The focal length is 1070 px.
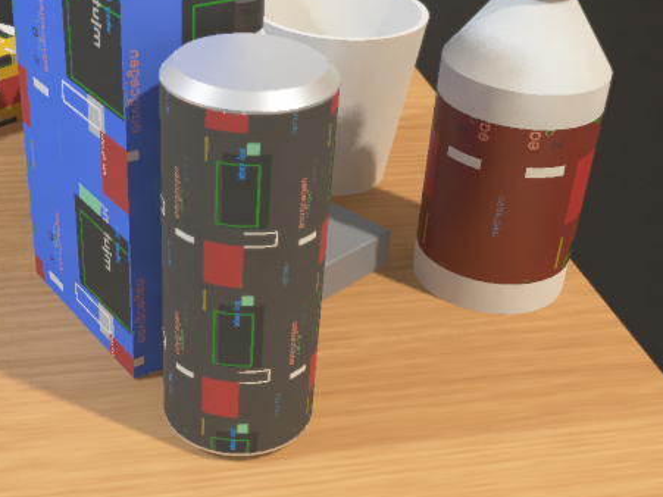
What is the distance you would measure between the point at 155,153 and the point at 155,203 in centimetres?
1.9

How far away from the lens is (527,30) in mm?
402

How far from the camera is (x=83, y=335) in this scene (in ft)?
1.363

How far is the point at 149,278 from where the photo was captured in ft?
1.233

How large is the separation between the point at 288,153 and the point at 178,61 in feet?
0.139

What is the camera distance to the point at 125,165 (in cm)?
34.9

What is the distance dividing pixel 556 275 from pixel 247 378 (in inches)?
6.61

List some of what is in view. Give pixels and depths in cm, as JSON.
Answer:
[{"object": "can", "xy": [244, 236], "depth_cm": 31.3}]

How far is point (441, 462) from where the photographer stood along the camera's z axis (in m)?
0.369

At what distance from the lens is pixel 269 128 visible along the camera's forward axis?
29.7cm

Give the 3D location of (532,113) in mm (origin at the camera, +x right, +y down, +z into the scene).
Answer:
(75, -50, 403)

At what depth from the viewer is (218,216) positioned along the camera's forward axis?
12.24 inches

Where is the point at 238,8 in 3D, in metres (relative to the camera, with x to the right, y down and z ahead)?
(-0.035, -0.091, 0.410)

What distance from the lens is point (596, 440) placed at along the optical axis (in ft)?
1.266
